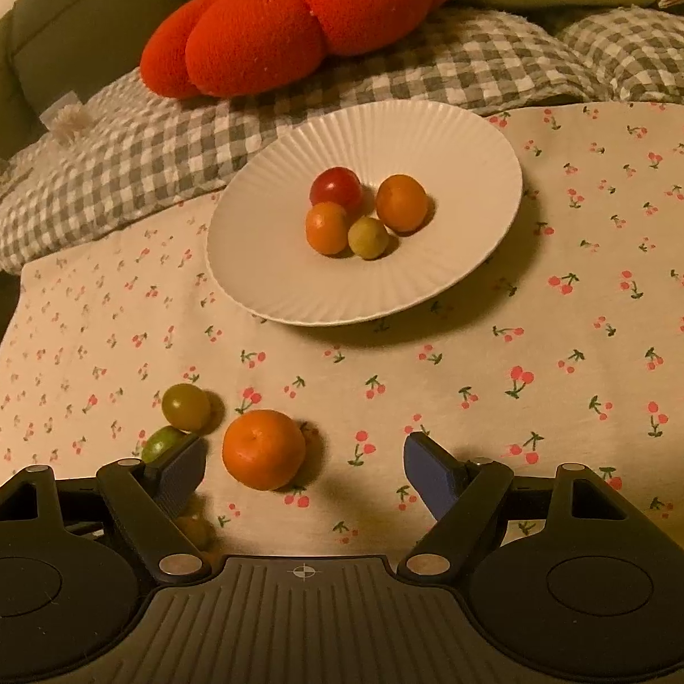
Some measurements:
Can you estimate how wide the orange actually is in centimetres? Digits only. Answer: 4.1
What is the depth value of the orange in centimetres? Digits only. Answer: 19.4
